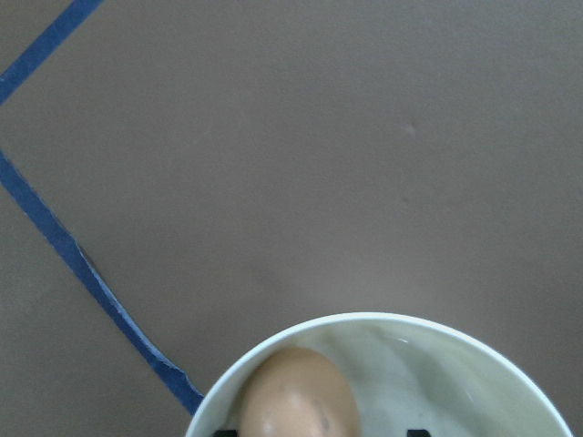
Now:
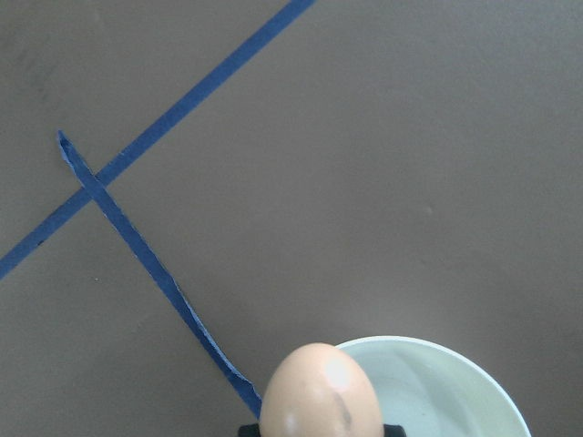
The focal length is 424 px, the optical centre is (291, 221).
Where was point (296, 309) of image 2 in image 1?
[238, 271]
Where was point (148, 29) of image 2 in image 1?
out of view
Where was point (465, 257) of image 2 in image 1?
[459, 189]
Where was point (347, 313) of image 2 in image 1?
[306, 273]
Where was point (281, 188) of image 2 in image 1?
[211, 111]
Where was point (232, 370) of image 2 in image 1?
[158, 357]
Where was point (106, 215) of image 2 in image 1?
out of view
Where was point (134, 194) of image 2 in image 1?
[18, 131]
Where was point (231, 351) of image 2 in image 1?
[155, 332]
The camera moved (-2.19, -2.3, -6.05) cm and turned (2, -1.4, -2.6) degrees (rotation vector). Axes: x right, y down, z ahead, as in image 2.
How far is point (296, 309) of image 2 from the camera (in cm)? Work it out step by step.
Match in image 1: (238, 271)
Lens distortion: small
With the camera's turn undone = (238, 271) rotated by (-2, 1.4, 2.6) degrees = (246, 284)
Shift in x = 246 - 296 = -50 px
Pixels from centre = 246 - 291 = -45 px
Depth = (focal length · move right - pixels from centre · move ahead) / shift = (424 · (-2.19) - (-45) · (-6.05)) / (-50) = (-928.56 - 272.25) / (-50) = -1200.81 / (-50) = 24.0 cm
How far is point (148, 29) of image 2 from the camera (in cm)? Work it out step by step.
Match in image 1: out of view, so can't triangulate
Estimated depth ≈ 26.0 cm
